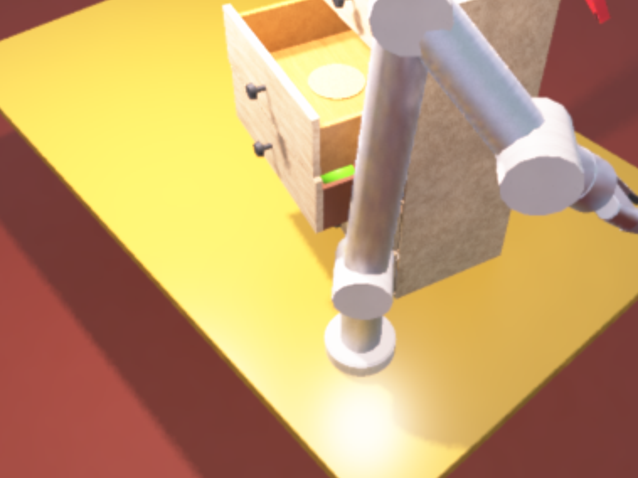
<question>Let me check the distance from the spot at [468, 254] to the coaster at pixel [337, 81]. No need to be exact.</question>
<answer>0.4 m.</answer>
<question>From the camera, how far is the spot at [51, 211]?
A) 1.2 m
B) 0.3 m
C) 0.6 m
D) 2.4 m</question>
<answer>D) 2.4 m</answer>
<question>The spot at [404, 298] to the spot at [51, 211], how far?
A) 1.4 m
B) 0.8 m</question>
<answer>A) 1.4 m</answer>
<question>I need to know which of the coaster at pixel [337, 81] and the spot at [563, 212] is farther from the camera.
A) the spot at [563, 212]
B) the coaster at pixel [337, 81]</question>
<answer>A) the spot at [563, 212]</answer>
<question>Which is closest to the camera between the spot at [598, 357] and the spot at [347, 254]?
A) the spot at [598, 357]
B) the spot at [347, 254]</question>
<answer>B) the spot at [347, 254]</answer>
<question>What's the camera depth reading for the spot at [468, 254]?
A) 1.4 m
B) 3.0 m
C) 0.7 m</question>
<answer>A) 1.4 m</answer>
<question>I want to know how far the spot at [404, 298] is from the camera.
A) 0.8 m
B) 1.4 m
C) 2.5 m</question>
<answer>B) 1.4 m</answer>
